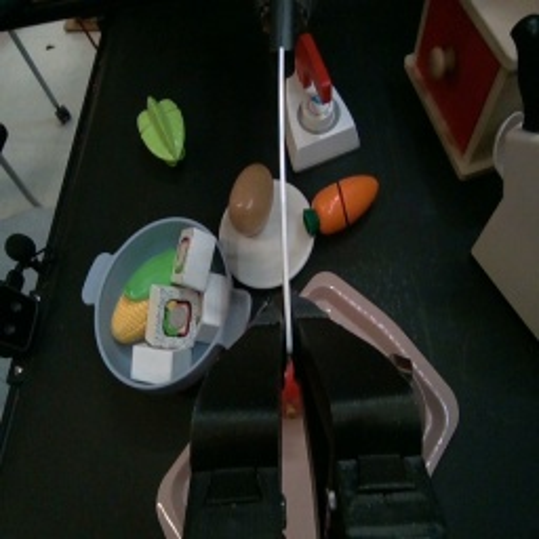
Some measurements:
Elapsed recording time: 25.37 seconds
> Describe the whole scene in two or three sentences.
A black gripper reaches over a table set with toy food and other items. A bluish-grey bowl holds several play foods, and a brown egg-shaped toy, an orange carrot and a green leafy piece lie nearby. A pink tray sits beneath the gripper, with a white object with a red handle and a red-fronted wooden piece farther back.
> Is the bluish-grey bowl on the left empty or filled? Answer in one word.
Filled
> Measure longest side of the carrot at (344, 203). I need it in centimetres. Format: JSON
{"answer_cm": 7.9}
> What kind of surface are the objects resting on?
They are resting on a black tabletop.
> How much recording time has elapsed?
25.37 seconds
